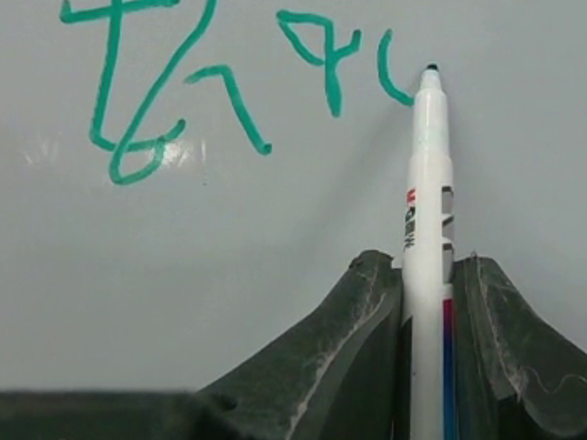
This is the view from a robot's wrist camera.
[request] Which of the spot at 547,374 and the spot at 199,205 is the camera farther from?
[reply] the spot at 199,205
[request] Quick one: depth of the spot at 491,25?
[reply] 166 mm
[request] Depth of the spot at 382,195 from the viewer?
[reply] 187 mm
